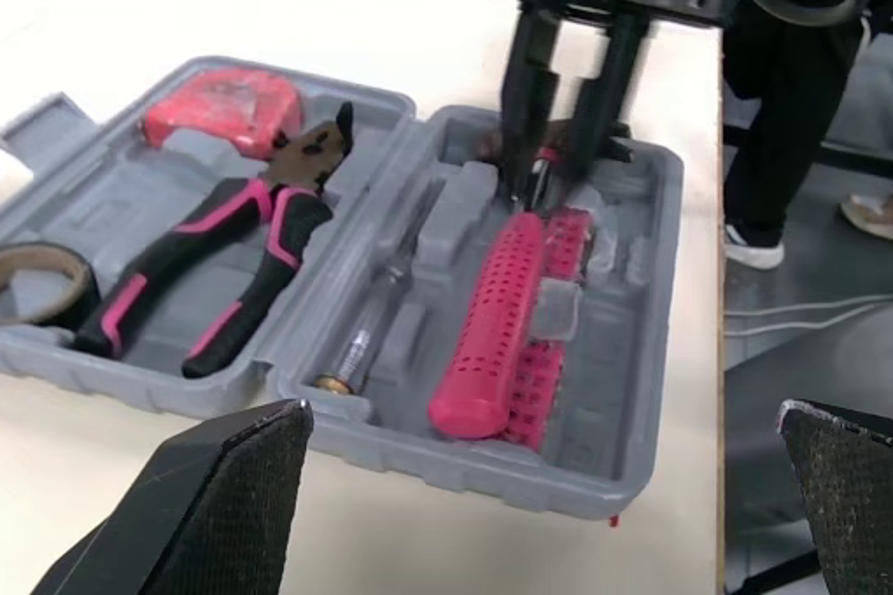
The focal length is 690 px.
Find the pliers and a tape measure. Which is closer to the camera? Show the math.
Pliers: at (277, 251), depth ≈ 25.4 cm
Tape measure: at (217, 100), depth ≈ 31.5 cm
Comparison: 25.4 < 31.5
Closer: pliers
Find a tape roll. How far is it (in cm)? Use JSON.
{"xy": [18, 279], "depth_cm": 24.1}
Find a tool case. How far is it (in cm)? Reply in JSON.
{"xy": [445, 459], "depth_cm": 20.0}
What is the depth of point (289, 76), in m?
0.34
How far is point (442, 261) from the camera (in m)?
0.27
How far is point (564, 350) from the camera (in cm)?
24.2
